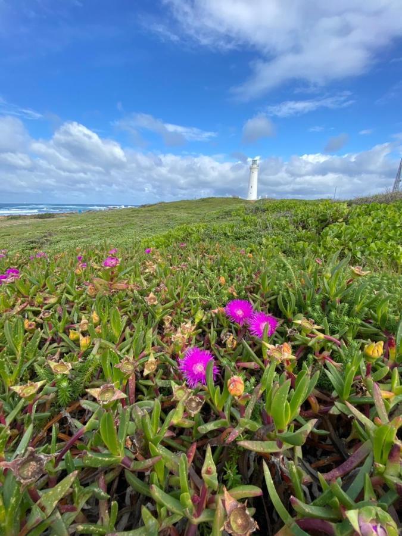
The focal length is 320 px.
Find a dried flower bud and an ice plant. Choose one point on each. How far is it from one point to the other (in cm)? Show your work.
Dried flower bud: at (106, 393), depth ≈ 33.9 cm
Ice plant: at (196, 366), depth ≈ 42.5 cm
Offset across the image ≈ 9.4 cm
Depth offset = 42.5 − 33.9 = 8.6 cm
Straight-line distance = √(offset across the image² + depth offset²) = √(9.4² + 8.6²) = 12.7 cm
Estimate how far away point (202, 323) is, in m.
0.60
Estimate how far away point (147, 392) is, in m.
0.44
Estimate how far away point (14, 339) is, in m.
0.49
